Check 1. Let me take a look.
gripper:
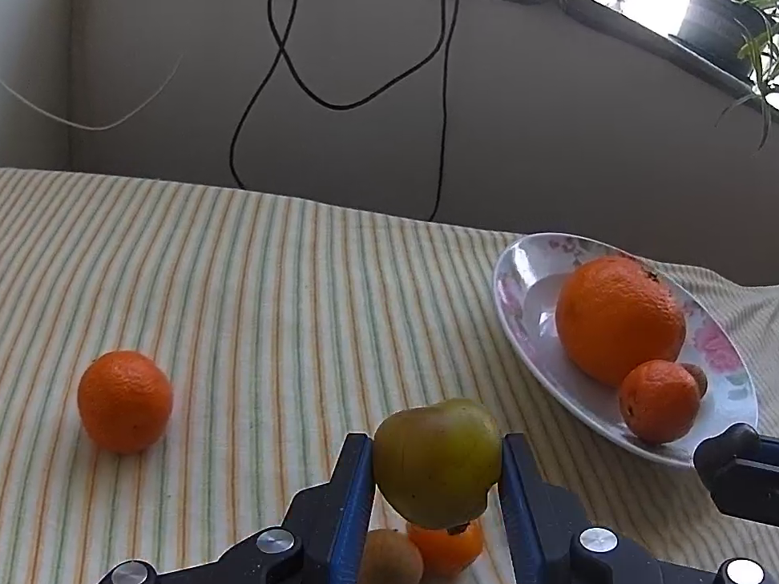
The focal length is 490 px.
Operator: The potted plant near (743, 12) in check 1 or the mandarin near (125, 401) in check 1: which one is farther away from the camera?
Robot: the potted plant
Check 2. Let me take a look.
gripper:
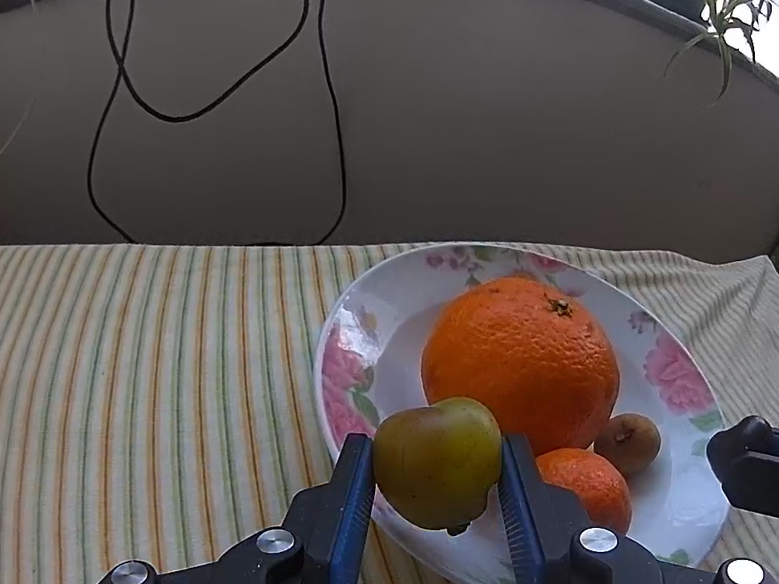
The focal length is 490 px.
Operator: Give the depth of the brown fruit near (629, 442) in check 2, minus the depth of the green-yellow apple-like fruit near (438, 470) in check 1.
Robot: 3.1 inches
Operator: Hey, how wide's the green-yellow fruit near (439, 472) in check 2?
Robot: ~1.2 inches
